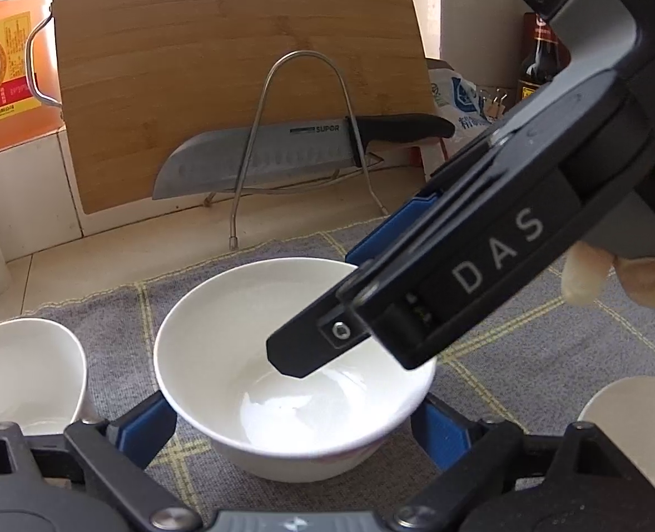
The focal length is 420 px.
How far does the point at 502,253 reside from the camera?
74mm

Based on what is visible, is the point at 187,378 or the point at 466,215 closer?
the point at 466,215

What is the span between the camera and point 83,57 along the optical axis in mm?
243

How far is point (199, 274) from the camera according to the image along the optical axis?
292 millimetres

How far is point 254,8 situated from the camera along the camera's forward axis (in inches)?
11.99

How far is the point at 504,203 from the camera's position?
7.3 cm

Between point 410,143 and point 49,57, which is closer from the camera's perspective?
point 49,57

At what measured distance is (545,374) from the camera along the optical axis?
216mm

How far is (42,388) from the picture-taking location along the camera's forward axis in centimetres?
16.6

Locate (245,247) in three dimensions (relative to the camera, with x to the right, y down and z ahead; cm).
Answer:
(-6.6, -1.6, 33.1)

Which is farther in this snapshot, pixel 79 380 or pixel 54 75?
pixel 54 75

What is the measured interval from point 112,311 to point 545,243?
0.861 feet

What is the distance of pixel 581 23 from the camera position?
0.105 meters

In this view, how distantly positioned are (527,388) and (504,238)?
0.172 m

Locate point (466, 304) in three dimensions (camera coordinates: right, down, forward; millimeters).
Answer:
(27, 7, 78)

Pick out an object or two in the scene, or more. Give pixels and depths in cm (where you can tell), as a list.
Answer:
- grey checked mat [522,348]: 23.5 cm
- bamboo cutting board [233,53]: 30.3 cm
- wire stand [252,137]

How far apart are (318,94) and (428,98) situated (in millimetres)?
143

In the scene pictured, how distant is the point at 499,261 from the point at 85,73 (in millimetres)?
308
